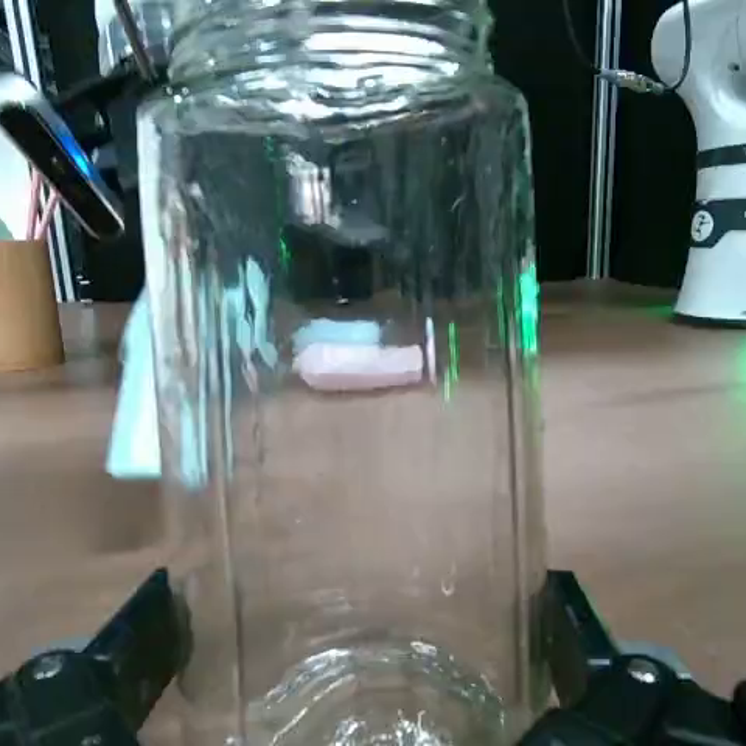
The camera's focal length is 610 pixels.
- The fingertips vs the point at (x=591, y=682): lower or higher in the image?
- higher
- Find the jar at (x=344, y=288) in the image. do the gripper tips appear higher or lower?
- lower
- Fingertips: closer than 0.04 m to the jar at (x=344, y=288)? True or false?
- false
